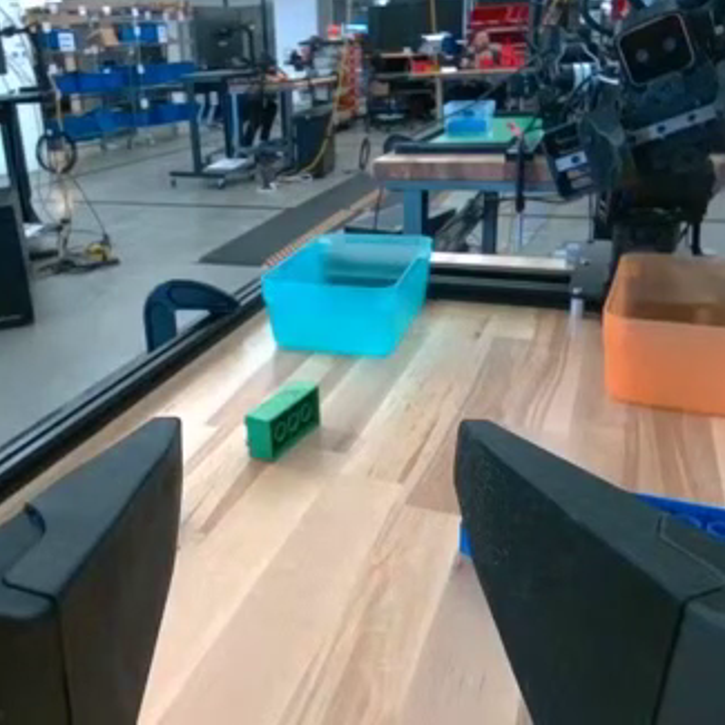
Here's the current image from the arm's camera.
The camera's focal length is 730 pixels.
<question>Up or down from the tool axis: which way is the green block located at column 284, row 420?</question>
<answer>down</answer>
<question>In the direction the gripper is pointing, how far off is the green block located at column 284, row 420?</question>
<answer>35.0 cm</answer>
